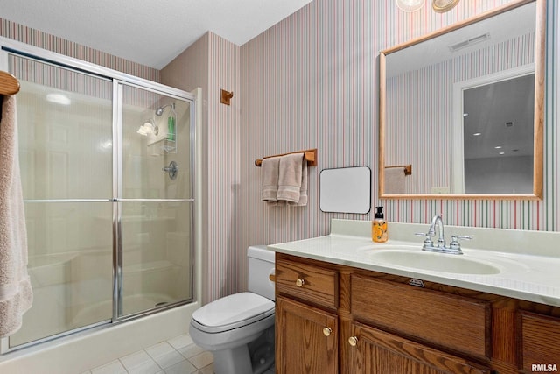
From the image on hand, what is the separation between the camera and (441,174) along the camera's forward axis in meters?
1.27

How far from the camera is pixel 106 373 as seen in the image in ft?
5.25

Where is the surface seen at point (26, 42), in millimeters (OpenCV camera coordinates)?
(-1919, -1094, 2049)

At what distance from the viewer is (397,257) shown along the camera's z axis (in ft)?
3.90

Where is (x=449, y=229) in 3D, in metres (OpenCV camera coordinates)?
(0.76, 0.19, 1.21)

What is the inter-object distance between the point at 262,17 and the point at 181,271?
2039 mm

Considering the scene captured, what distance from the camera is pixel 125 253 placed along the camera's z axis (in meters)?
1.96

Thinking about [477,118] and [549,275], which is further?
[477,118]

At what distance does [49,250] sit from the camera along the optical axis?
1807 mm

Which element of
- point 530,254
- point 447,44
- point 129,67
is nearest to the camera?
point 530,254

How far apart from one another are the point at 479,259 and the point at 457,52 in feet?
2.99

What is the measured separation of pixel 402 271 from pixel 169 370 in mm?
1549

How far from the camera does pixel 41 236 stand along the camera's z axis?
1.75 metres

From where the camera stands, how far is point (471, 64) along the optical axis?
1.20 metres

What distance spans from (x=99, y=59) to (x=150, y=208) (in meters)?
1.46

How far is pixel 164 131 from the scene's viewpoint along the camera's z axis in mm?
2156

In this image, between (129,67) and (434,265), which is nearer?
(434,265)

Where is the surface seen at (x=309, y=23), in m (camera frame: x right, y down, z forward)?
(0.20, -1.09, 1.80)

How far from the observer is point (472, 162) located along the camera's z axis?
119 centimetres

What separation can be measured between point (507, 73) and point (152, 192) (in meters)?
2.21

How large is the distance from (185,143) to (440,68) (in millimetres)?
1813

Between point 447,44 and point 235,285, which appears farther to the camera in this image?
point 235,285

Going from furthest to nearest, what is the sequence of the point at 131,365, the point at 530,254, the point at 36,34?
the point at 36,34
the point at 131,365
the point at 530,254
